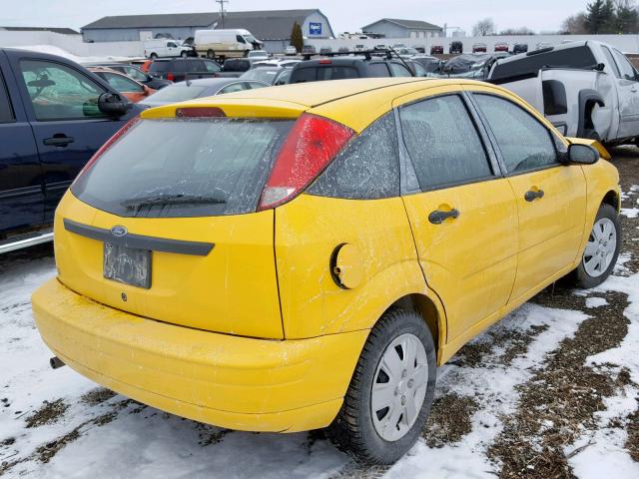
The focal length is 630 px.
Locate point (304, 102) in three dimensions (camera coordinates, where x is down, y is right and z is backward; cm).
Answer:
(-57, -6, -262)

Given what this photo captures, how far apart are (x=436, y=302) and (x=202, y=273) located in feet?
3.52

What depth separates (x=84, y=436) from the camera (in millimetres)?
2947

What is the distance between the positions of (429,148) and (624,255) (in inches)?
136

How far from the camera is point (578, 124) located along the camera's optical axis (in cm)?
887

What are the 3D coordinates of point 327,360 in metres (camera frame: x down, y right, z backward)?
(0.44, 0.03, -2.27)

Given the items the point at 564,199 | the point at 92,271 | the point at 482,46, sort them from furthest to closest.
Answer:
1. the point at 482,46
2. the point at 564,199
3. the point at 92,271

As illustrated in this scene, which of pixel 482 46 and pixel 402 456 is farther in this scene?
pixel 482 46

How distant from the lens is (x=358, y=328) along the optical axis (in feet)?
7.72

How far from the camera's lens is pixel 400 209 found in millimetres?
2584

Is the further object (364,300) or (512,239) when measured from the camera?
(512,239)

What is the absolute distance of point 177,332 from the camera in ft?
7.71

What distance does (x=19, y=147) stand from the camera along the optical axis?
4.98 meters

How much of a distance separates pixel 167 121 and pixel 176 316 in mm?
1035

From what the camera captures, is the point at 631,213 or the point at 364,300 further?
the point at 631,213

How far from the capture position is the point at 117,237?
2.51m

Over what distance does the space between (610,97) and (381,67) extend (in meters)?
3.51

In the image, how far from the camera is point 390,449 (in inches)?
104

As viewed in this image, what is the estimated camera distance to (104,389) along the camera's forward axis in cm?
339

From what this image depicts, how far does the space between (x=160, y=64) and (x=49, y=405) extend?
76.7 feet

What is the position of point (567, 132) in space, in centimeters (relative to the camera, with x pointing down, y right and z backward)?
(-149, 344, -872)

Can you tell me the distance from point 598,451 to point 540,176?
5.06 feet

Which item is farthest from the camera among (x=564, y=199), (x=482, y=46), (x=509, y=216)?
(x=482, y=46)
